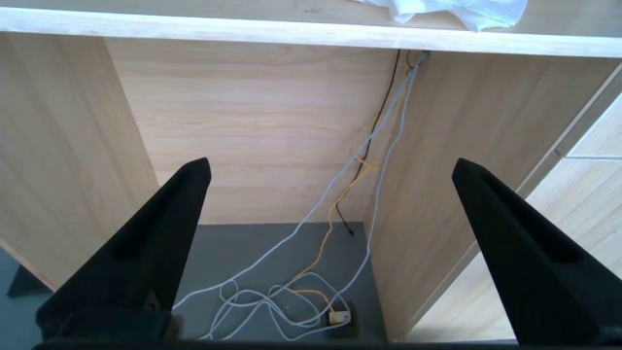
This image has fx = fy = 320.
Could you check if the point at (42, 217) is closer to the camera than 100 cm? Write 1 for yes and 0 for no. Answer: 1
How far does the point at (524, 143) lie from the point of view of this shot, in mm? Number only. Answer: 503
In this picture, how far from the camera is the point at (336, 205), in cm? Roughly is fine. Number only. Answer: 127
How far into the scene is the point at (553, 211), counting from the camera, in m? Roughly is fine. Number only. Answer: 0.53
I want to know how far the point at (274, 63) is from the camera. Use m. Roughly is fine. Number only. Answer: 0.83
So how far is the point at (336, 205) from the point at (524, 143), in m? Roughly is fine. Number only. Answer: 0.81
